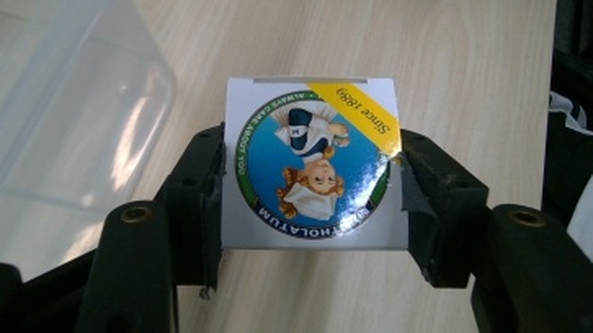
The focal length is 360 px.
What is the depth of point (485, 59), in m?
0.211
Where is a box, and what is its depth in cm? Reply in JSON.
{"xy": [312, 195], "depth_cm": 7.7}
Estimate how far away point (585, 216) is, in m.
0.242
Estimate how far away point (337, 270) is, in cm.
17.4
